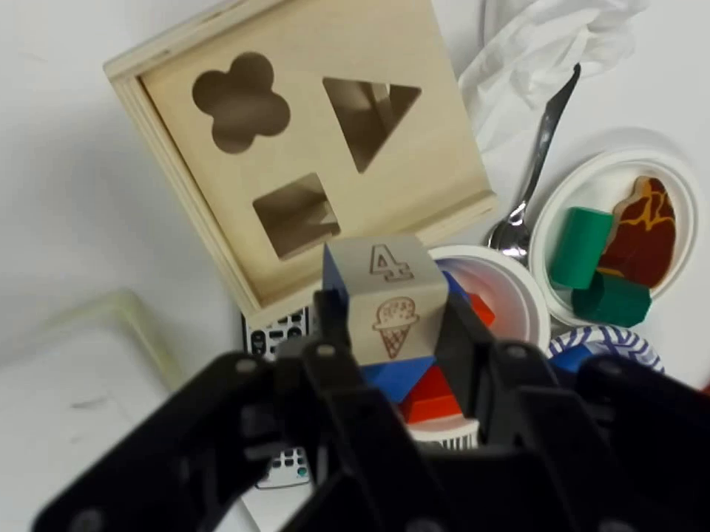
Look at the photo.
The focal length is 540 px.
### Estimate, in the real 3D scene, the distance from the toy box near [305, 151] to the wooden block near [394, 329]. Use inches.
5.2 inches

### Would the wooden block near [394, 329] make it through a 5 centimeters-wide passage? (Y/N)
Y

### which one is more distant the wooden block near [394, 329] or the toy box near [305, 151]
The toy box

